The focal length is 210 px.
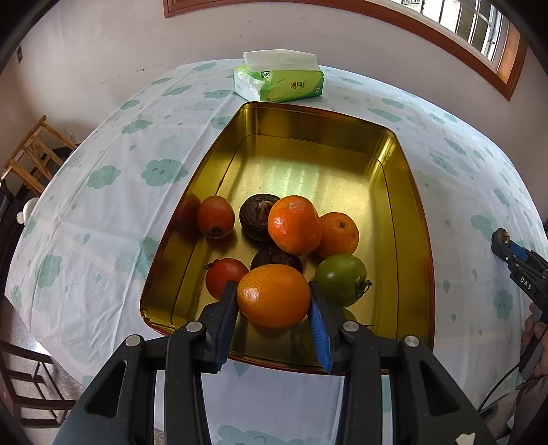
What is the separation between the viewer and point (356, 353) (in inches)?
2.39

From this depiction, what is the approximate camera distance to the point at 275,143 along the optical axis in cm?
23.9

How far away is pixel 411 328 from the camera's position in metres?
0.116

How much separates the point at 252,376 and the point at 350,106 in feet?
1.347

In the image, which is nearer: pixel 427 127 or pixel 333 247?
pixel 333 247

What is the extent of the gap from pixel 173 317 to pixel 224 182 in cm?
13.5

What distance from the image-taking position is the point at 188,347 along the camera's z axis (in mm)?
64

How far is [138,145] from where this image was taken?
0.806 feet

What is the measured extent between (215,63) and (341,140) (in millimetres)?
503

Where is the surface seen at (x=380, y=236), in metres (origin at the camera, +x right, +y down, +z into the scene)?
(0.102, 0.003, 0.181)

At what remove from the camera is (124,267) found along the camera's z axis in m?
0.156

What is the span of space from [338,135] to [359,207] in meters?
0.094

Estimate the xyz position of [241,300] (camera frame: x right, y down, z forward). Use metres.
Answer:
(-0.015, 0.034, 0.101)

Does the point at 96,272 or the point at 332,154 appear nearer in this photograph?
the point at 96,272

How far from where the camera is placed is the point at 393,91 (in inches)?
15.99

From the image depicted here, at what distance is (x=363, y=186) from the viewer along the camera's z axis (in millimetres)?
211

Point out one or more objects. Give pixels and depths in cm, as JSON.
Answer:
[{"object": "gold-lined rectangular tin", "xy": [407, 191], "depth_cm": 16.1}, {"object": "green tomato", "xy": [340, 279], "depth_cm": 12.7}]

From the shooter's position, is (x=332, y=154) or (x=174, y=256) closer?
(x=174, y=256)
